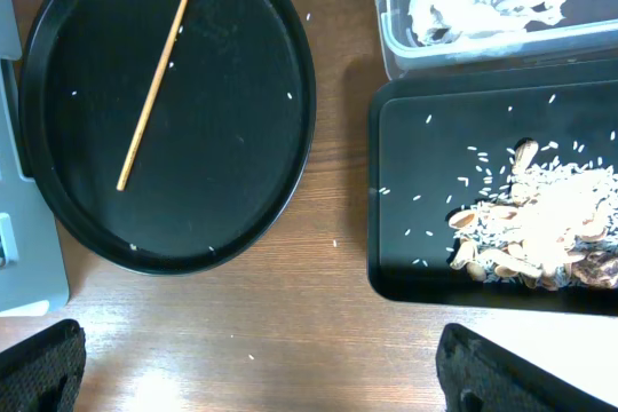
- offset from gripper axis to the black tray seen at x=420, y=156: right by 15 centimetres, down by 3 centimetres
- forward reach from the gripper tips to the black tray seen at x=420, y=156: 26 centimetres
